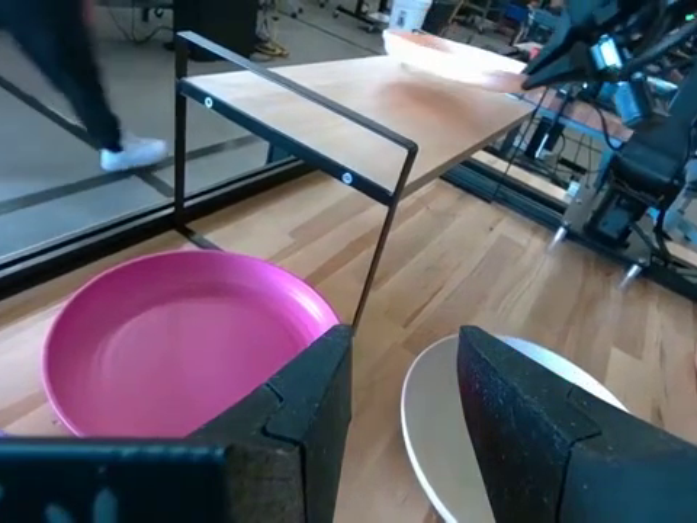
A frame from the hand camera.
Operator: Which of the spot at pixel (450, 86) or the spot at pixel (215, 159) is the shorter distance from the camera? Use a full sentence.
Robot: Comparing the spot at pixel (450, 86) with the spot at pixel (215, 159), the nearer to the camera is the spot at pixel (450, 86).
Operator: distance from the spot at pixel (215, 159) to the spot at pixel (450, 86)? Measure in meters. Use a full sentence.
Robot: The Euclidean distance from the spot at pixel (215, 159) to the spot at pixel (450, 86) measures 2.03 m.
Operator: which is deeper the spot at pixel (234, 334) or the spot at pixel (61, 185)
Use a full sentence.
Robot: Of the spot at pixel (234, 334) and the spot at pixel (61, 185), the one with the larger depth is the spot at pixel (61, 185).
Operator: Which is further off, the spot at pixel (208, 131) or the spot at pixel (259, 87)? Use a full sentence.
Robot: Between the spot at pixel (208, 131) and the spot at pixel (259, 87), the object deeper in the scene is the spot at pixel (208, 131).
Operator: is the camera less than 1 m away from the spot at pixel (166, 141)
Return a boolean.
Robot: false
